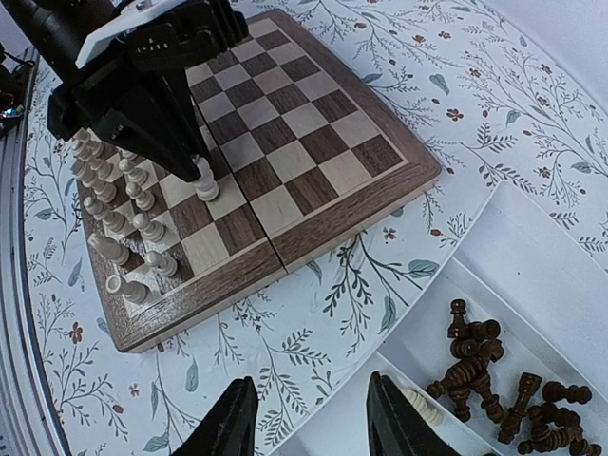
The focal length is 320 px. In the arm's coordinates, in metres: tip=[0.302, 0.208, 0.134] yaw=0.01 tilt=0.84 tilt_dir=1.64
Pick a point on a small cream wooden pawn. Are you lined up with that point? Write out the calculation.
Small cream wooden pawn: at (134, 290)
Going straight down, the gripper lands at: (321, 371)
Error right in the picture ≈ -0.129 m
Error up in the picture ≈ 0.051 m
Picture right, in the arm's axes = (cos(yaw), sin(yaw)) = (cos(0.01), sin(0.01)) = (1.000, 0.010)
Picture up, in the arm's axes = (-sin(yaw), cos(yaw)) = (-0.010, 1.000)
Move = error right × picture right + error up × picture up = -0.129 × (1.000, 0.010) + 0.051 × (-0.010, 1.000) = (-0.130, 0.050) m
Goal = tip + move = (0.302, 0.208) + (-0.130, 0.050) = (0.172, 0.258) m
Distance to move = √((-0.130)² + 0.050²) = 0.139 m
Lined up (within 0.02 m)? 0.139 ≥ 0.02, so no
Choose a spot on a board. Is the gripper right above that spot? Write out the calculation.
Board: at (315, 161)
Going straight down, the gripper lands at: (321, 371)
Error right in the picture ≈ 0.002 m
Error up in the picture ≈ 0.152 m
Picture right, in the arm's axes = (cos(yaw), sin(yaw)) = (cos(0.01), sin(0.01)) = (1.000, 0.010)
Picture up, in the arm's axes = (-sin(yaw), cos(yaw)) = (-0.010, 1.000)
Move = error right × picture right + error up × picture up = 0.002 × (1.000, 0.010) + 0.152 × (-0.010, 1.000) = (0.000, 0.152) m
Goal = tip + move = (0.302, 0.208) + (0.000, 0.152) = (0.302, 0.360) m
Distance to move = √(0.000² + 0.152²) = 0.152 m
Lined up (within 0.02 m)? 0.152 ≥ 0.02, so no
